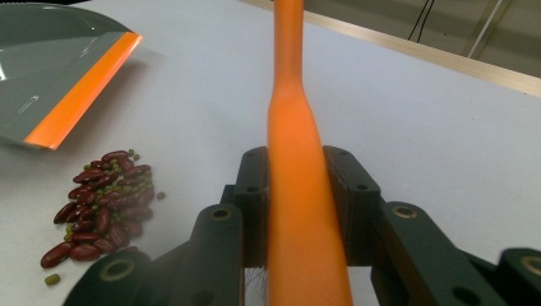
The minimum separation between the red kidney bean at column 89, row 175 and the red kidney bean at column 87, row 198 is 10 millimeters.
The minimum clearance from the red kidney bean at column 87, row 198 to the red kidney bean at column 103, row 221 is 9 millimeters.
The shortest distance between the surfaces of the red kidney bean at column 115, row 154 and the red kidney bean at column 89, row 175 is 11 millimeters.
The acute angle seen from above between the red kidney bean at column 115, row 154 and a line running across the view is 37°.
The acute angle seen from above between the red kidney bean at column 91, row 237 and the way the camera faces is 85°.
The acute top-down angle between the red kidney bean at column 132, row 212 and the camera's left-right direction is 5°.
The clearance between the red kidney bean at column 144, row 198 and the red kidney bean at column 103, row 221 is 16 millimeters.
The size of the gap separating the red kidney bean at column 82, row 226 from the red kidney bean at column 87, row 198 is 12 millimeters.
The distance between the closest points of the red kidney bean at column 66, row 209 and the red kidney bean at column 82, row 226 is 11 millimeters.
